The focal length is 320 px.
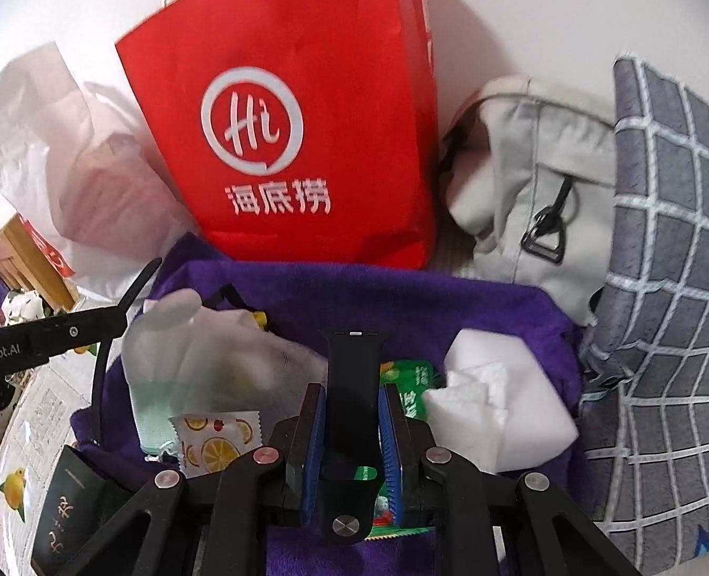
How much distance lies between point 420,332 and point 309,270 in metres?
0.10

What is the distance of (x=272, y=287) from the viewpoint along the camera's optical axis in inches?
10.77

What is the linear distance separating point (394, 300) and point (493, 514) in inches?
7.65

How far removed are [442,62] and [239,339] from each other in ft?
0.94

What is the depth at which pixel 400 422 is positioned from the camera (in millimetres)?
91

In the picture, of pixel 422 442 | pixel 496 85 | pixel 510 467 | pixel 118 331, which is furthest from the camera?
pixel 496 85

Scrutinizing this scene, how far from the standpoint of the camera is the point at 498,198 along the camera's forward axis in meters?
0.21

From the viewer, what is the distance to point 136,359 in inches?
7.22

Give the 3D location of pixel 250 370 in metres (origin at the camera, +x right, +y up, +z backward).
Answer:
(-0.067, -0.052, -0.195)

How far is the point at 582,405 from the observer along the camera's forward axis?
0.16m

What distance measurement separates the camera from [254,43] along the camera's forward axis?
154 mm

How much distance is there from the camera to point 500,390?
0.13 meters

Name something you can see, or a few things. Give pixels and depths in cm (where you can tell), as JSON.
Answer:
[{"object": "dark booklet", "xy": [64, 511]}, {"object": "grey checked cloth", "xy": [688, 269]}, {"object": "grey bag", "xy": [530, 164], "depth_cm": 18.6}, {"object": "clear pouch", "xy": [209, 353]}, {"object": "purple towel", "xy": [451, 300], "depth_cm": 23.2}, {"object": "white sponge", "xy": [498, 395], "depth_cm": 12.5}]

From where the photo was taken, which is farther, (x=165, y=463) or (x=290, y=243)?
(x=290, y=243)

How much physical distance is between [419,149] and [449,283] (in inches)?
3.86

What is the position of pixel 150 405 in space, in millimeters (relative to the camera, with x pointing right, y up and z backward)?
(-149, -83, -191)

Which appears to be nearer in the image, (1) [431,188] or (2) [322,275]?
(1) [431,188]

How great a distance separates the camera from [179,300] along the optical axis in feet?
0.63
